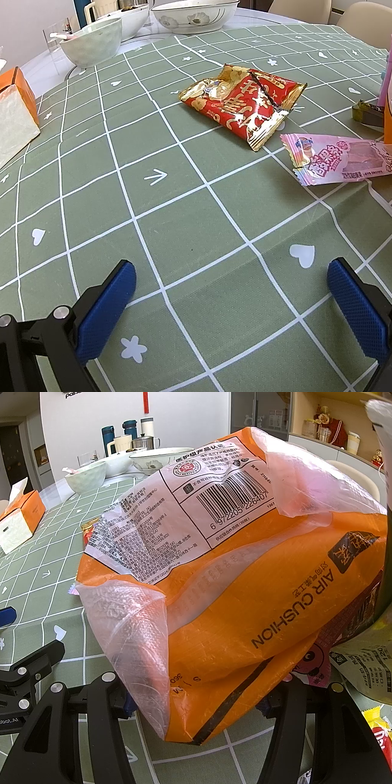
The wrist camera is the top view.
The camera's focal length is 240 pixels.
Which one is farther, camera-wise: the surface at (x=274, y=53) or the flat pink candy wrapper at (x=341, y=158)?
the surface at (x=274, y=53)

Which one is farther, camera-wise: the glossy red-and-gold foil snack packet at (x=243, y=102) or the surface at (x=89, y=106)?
the surface at (x=89, y=106)

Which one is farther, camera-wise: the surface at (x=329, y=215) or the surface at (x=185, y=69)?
the surface at (x=185, y=69)

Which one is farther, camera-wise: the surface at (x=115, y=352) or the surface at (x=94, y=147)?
the surface at (x=94, y=147)

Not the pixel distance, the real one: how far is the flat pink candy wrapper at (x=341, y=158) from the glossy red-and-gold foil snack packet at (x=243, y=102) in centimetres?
8.3 centimetres

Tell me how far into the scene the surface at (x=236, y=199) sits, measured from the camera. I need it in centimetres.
13.6 centimetres

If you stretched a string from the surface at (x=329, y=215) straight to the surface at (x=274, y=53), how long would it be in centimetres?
26.2 centimetres

